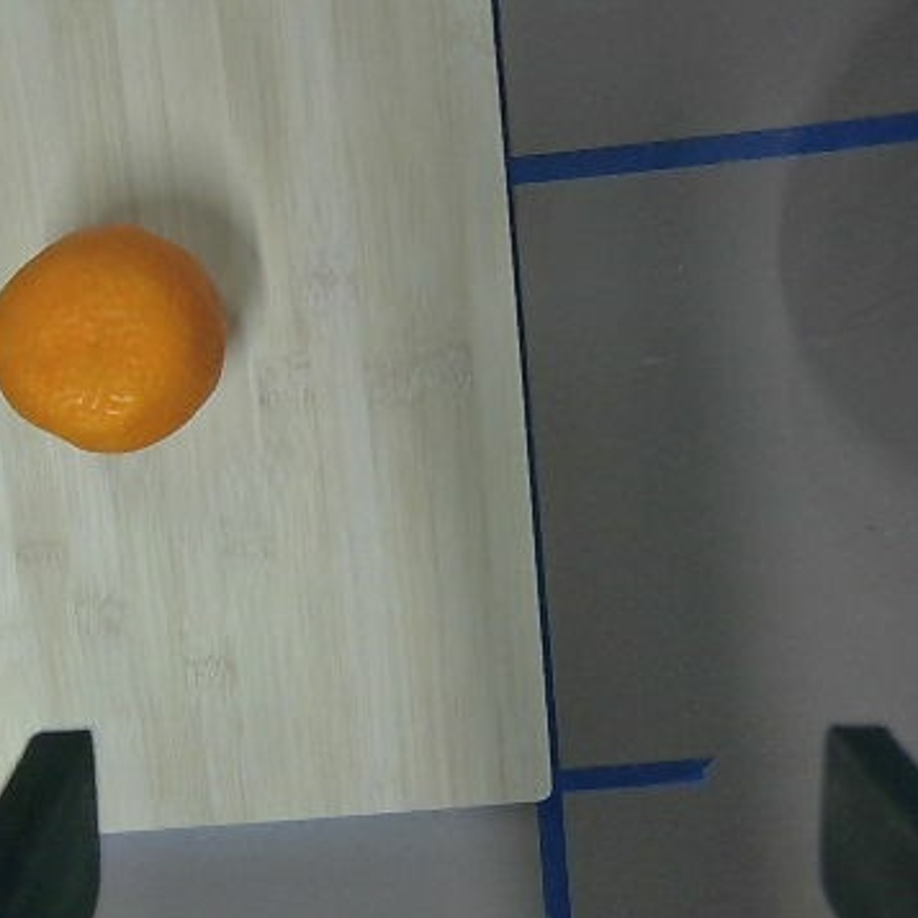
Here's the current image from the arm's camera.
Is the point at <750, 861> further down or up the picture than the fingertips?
down
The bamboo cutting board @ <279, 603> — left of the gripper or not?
yes
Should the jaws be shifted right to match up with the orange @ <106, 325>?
no
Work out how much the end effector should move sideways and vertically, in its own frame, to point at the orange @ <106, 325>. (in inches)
left 3.5 and up 1.4
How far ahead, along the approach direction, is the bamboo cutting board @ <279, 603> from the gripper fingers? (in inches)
10.9
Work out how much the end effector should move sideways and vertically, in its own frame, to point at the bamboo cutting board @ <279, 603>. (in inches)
left 1.7 and down 3.0
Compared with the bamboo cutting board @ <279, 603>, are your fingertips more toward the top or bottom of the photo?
bottom
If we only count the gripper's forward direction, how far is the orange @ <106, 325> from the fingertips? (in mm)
201
